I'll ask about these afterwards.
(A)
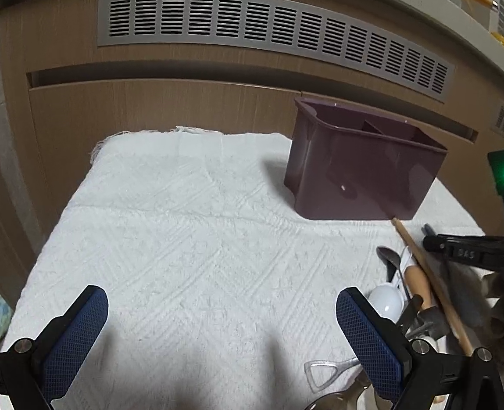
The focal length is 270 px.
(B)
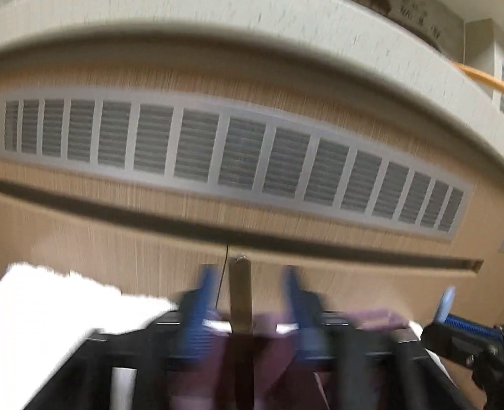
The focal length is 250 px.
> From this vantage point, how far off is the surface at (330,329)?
7.0 cm
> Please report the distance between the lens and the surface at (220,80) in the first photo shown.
36.2 cm
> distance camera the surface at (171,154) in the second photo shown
18.8 cm
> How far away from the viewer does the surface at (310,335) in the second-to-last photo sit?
17.7 cm
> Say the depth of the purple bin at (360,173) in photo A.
25.5 cm
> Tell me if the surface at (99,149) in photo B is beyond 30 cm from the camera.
nope
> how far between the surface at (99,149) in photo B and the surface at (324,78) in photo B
19.9 cm
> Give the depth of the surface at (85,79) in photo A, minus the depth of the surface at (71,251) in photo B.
10.7 cm
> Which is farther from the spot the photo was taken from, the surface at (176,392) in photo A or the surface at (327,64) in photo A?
the surface at (327,64) in photo A
